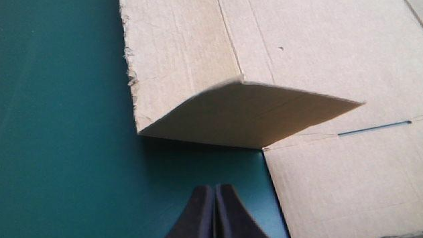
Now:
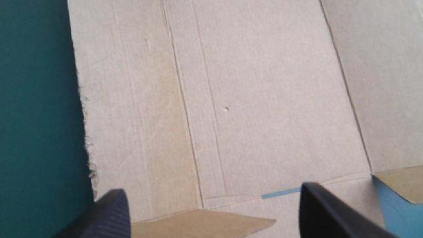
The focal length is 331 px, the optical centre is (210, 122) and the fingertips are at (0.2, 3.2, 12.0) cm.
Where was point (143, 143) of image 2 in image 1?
[189, 65]
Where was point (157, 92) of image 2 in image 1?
[202, 28]
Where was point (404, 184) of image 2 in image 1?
out of view
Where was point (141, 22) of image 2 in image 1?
out of view
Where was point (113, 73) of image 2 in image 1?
[156, 3]
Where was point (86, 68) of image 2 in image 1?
out of view
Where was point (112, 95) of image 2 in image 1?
[154, 19]
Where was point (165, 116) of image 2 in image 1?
[212, 49]
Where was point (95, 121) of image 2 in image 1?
[136, 36]
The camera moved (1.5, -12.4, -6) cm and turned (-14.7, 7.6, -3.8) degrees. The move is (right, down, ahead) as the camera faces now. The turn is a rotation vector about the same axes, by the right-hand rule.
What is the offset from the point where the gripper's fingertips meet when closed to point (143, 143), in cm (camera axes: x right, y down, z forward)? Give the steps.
In image 1: (189, 65)
Lens distortion: small
Corrected for the turn = (189, 65) rotated by (14.7, -7.6, 3.8) degrees = (148, -34)
Disparity in y = -34 − 143 = -177 px
Pixels from centre = -34 − 122 = -156 px
Depth = (focal length × move down − pixels from centre × move ahead) ÷ disparity = (331 × (-12.4) − (-156) × (-6)) ÷ (-177) = (-4104.4 − 936) ÷ (-177) = -5040.4 ÷ (-177) = 28.5 cm
Right of the camera = (x − centre x) × depth ÷ focal length = (143 − 210) × 28.5 ÷ 331 = -5.8 cm
Down from the camera = (y − centre y) × depth ÷ focal length = (143 − 122) × 28.5 ÷ 331 = 1.8 cm
From the fingertips = (right, down, depth) − fingertips = (-5.8, 1.8, 28.5) − (0.2, 3.2, 12.0) = (-6.0, -1.4, 16.5) cm
Between the fingers? no
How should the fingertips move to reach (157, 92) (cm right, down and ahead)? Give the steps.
In image 1: (202, 28)
Lens distortion: small
Corrected for the turn = (202, 28) rotated by (14.7, -7.6, 3.8) degrees = (164, -77)
Disparity in y = -77 − 92 = -169 px
Pixels from centre = -77 − 122 = -199 px
Depth = (focal length × move down − pixels from centre × move ahead) ÷ disparity = (331 × (-12.4) − (-199) × (-6)) ÷ (-169) = (-4104.4 − 1194) ÷ (-169) = -5298.4 ÷ (-169) = 31.4 cm
Right of the camera = (x − centre x) × depth ÷ focal length = (157 − 210) × 31.4 ÷ 331 = -5.0 cm
Down from the camera = (y − centre y) × depth ÷ focal length = (92 − 122) × 31.4 ÷ 331 = -2.8 cm
From the fingertips = (right, down, depth) − fingertips = (-5.0, -2.8, 31.4) − (0.2, 3.2, 12.0) = (-5.2, -6.0, 19.4) cm
Between the fingers? no
